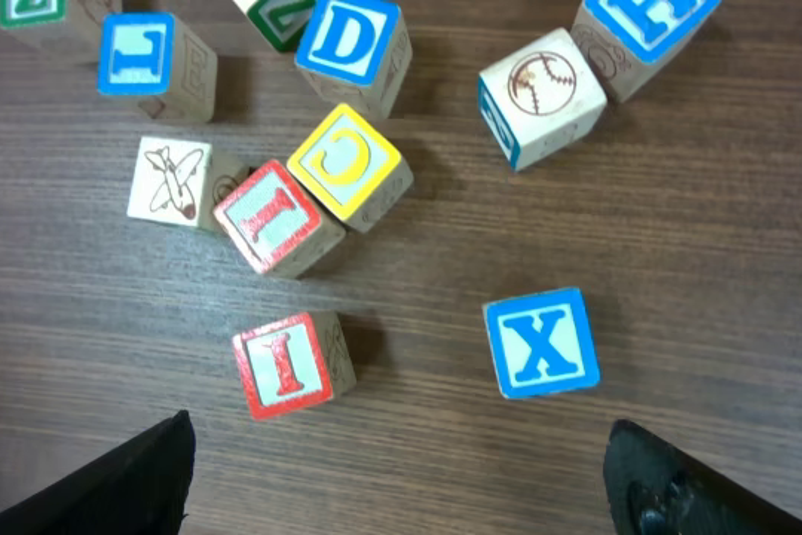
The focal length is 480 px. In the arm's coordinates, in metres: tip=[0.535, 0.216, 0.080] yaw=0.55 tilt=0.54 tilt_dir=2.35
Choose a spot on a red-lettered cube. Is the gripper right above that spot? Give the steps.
Red-lettered cube: at (293, 358)
Going straight down, the gripper lands at: (430, 381)
Offset right in the image ≈ -0.042 m
Offset up in the image ≈ 0.010 m
Image right, in the arm's axes = (cos(yaw), sin(yaw)) = (cos(0.55), sin(0.55)) = (0.853, 0.523)
Image up, in the arm's axes = (-sin(yaw), cos(yaw)) = (-0.523, 0.853)
Move = offset right × image right + offset up × image up = -0.042 × (0.853, 0.523) + 0.010 × (-0.523, 0.853) = (-0.041, -0.013) m
New position = tip + move = (0.535, 0.216) + (-0.041, -0.013) = (0.494, 0.203) m
Distance to move = √((-0.041)² + (-0.013)²) = 0.043 m
Lined up (within 0.02 m)? 0.043 ≥ 0.02, so no
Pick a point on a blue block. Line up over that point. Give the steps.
Blue block: at (134, 69)
Going straight down, the gripper lands at: (430, 381)
Offset right in the image ≈ -0.105 m
Offset up in the image ≈ 0.112 m
Image right, in the arm's axes = (cos(yaw), sin(yaw)) = (cos(0.55), sin(0.55)) = (0.853, 0.523)
Image up, in the arm's axes = (-sin(yaw), cos(yaw)) = (-0.523, 0.853)
Move = offset right × image right + offset up × image up = -0.105 × (0.853, 0.523) + 0.112 × (-0.523, 0.853) = (-0.148, 0.041) m
New position = tip + move = (0.535, 0.216) + (-0.148, 0.041) = (0.387, 0.257) m
Distance to move = √((-0.148)² + 0.041²) = 0.154 m
Lined up already (within 0.02 m)? 0.154 ≥ 0.02, so no
